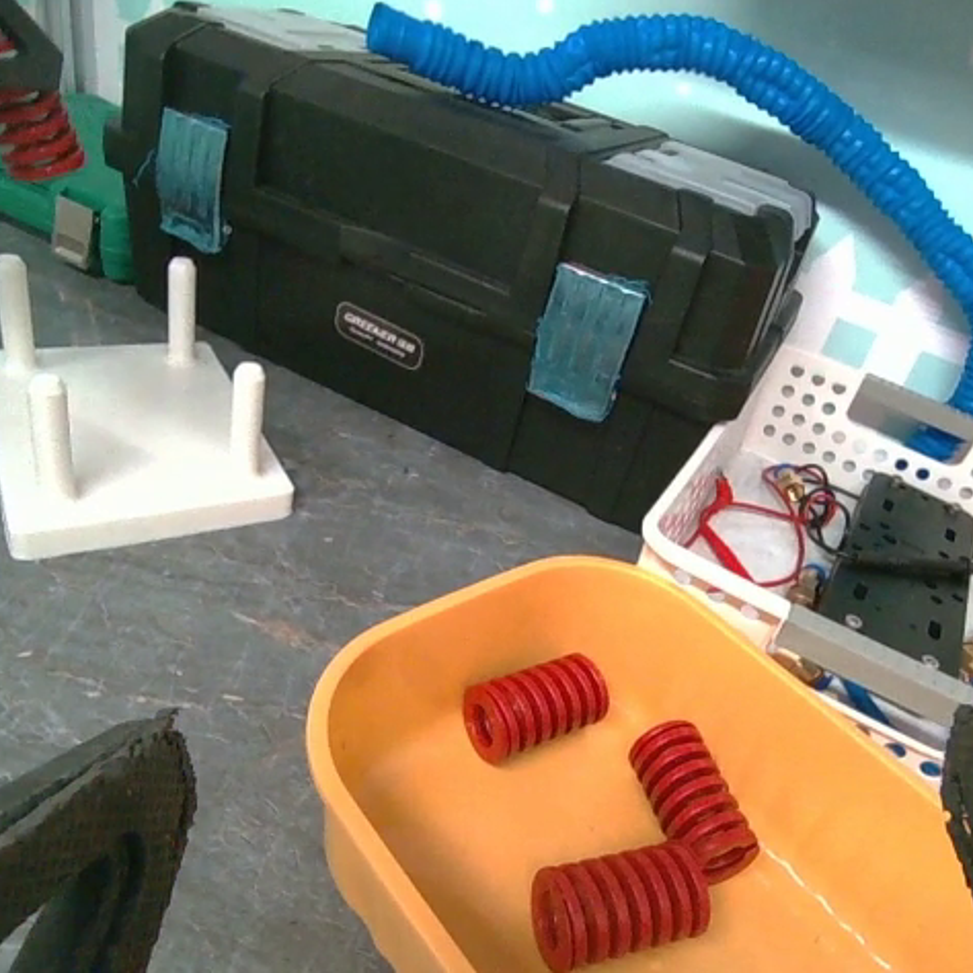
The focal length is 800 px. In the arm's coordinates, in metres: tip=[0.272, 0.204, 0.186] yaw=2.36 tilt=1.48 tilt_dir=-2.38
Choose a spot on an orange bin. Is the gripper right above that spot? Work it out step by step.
Orange bin: at (442, 838)
Where the gripper would land: below the picture
Offset right in the picture ≈ 0.007 m
Offset up in the picture ≈ 0.100 m
Picture right, in the arm's axes = (cos(yaw), sin(yaw)) = (cos(2.36), sin(2.36)) = (-0.710, 0.704)
Picture up, in the arm's axes = (-sin(yaw), cos(yaw)) = (-0.704, -0.710)
Move = offset right · picture right + offset up · picture up = 0.007 · (-0.710, 0.704) + 0.100 · (-0.704, -0.710) = (-0.075, -0.066) m
Target = tip + move = (0.272, 0.204) + (-0.075, -0.066) = (0.197, 0.138) m
Distance to move = √((-0.075)² + (-0.066)²) = 0.100 m
Lined up (within 0.02 m)? 0.100 ≥ 0.02, so no
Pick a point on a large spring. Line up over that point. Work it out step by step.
Large spring: at (600, 910)
Where the gripper would land: below the picture
Offset right in the picture ≈ 0.055 m
Offset up in the picture ≈ 0.069 m
Picture right, in the arm's axes = (cos(yaw), sin(yaw)) = (cos(2.36), sin(2.36)) = (-0.710, 0.704)
Picture up, in the arm's axes = (-sin(yaw), cos(yaw)) = (-0.704, -0.710)
Move = offset right · picture right + offset up · picture up = 0.055 · (-0.710, 0.704) + 0.069 · (-0.704, -0.710) = (-0.088, -0.010) m
Target = tip + move = (0.272, 0.204) + (-0.088, -0.010) = (0.184, 0.194) m
Distance to move = √((-0.088)² + (-0.010)²) = 0.089 m
Lined up before moving (within 0.02 m)? 0.089 ≥ 0.02, so no
